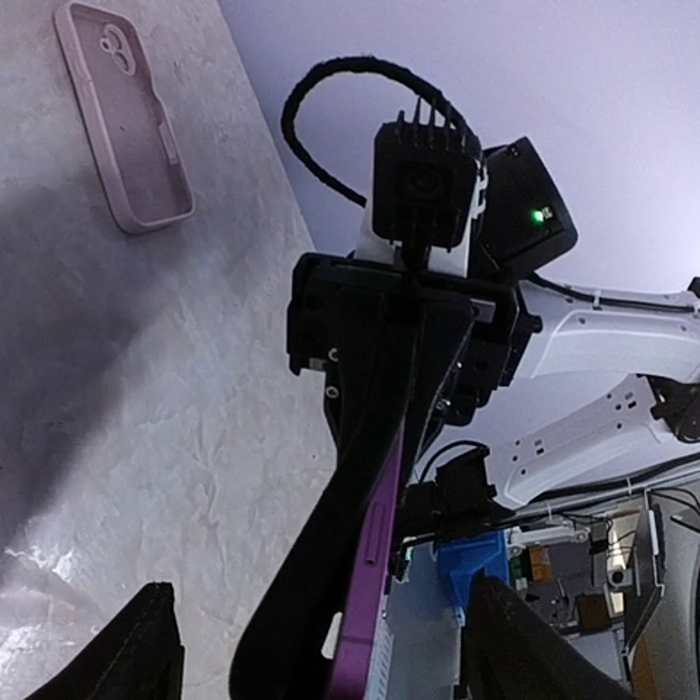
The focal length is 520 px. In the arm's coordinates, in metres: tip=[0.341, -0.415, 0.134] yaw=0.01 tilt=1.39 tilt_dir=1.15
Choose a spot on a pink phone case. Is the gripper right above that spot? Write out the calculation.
Pink phone case: pixel (129, 127)
Where the gripper would land: (321, 606)
Error right in the picture ≈ -0.015 m
Error up in the picture ≈ 0.261 m
Picture right, in the arm's axes = (cos(yaw), sin(yaw)) = (cos(0.01), sin(0.01)) = (1.000, 0.010)
Picture up, in the arm's axes = (-sin(yaw), cos(yaw)) = (-0.010, 1.000)
Move = error right × picture right + error up × picture up = -0.015 × (1.000, 0.010) + 0.261 × (-0.010, 1.000) = (-0.018, 0.261) m
Target = tip + move = (0.341, -0.415) + (-0.018, 0.261) = (0.323, -0.154) m
Distance to move = √((-0.018)² + 0.261²) = 0.262 m
Lined up (within 0.02 m)? 0.262 ≥ 0.02, so no
